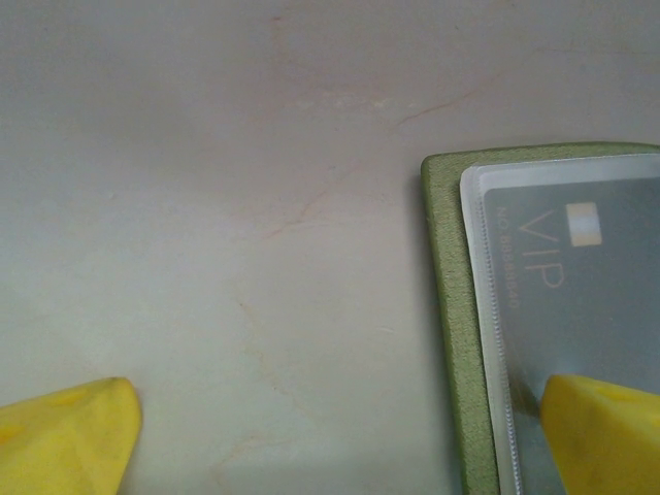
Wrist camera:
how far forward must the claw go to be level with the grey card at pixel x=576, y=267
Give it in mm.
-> 22 mm
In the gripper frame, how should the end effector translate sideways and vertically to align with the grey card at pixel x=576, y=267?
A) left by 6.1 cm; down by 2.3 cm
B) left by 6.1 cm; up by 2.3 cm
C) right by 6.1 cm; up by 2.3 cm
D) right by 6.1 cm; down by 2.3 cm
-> C)
